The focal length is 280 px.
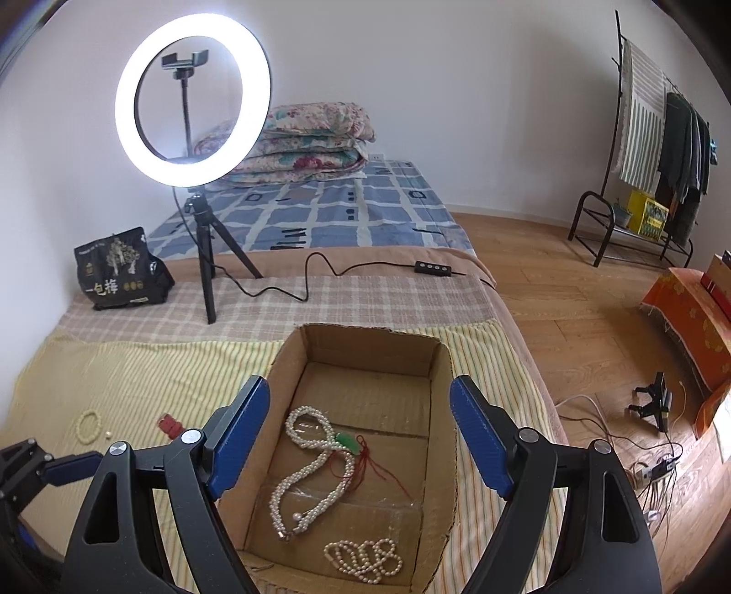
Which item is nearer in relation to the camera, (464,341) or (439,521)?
(439,521)

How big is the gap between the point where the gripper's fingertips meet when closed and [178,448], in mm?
86

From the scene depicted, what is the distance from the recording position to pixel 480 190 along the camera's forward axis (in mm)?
1506

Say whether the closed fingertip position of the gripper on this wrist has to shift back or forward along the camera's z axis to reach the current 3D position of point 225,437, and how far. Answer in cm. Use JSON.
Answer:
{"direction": "back", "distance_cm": 5.5}

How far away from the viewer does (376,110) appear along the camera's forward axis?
1.239m

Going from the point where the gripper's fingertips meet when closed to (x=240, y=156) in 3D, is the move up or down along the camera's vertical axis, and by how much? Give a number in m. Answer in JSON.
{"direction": "up", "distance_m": 0.226}

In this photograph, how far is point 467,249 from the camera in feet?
2.000

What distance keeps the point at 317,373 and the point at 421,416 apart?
0.131m

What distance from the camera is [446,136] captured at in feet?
4.303

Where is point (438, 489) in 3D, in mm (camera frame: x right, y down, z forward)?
(68, 159, 197)

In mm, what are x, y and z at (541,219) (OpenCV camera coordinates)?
(1245, -580, 1574)

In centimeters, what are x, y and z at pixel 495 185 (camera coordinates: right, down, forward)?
(83.4, -72.3, 147.2)

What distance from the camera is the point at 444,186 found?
1511mm

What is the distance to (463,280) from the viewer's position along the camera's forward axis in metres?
0.476

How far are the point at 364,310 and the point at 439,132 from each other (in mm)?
1362

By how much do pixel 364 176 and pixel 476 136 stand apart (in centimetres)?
79.2

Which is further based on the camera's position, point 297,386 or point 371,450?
point 297,386

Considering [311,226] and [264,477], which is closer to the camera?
[264,477]

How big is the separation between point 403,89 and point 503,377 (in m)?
1.477

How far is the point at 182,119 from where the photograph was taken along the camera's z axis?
0.805m

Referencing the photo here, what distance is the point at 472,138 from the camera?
1.302m

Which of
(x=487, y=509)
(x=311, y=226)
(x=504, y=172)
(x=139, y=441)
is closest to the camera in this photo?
(x=487, y=509)

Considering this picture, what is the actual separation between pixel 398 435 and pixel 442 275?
319 mm

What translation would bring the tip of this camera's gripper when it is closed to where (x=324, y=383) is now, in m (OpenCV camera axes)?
(-0.043, 0.056, 0.188)

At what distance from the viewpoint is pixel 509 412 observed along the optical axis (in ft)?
0.916

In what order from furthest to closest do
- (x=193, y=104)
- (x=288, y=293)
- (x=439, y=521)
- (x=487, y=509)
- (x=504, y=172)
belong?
1. (x=504, y=172)
2. (x=193, y=104)
3. (x=288, y=293)
4. (x=487, y=509)
5. (x=439, y=521)

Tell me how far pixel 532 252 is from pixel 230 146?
143.1cm
